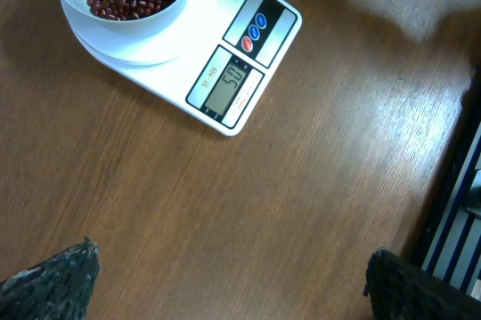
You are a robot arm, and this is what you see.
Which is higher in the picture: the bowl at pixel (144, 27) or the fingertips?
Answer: The bowl at pixel (144, 27) is higher in the picture.
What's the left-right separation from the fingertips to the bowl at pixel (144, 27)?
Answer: From here, 7.5 cm to the left.
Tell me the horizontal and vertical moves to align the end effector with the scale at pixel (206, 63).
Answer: 3.1 cm to the left and 3.3 cm up should do it.
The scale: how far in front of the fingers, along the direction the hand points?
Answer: 22.6 cm or so.
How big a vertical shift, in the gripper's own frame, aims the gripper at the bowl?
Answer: The bowl is 6.7 cm up.
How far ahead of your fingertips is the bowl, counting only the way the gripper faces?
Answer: That'd be 18.7 cm.
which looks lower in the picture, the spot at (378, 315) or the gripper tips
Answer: In the picture, the spot at (378, 315) appears lower than the gripper tips.
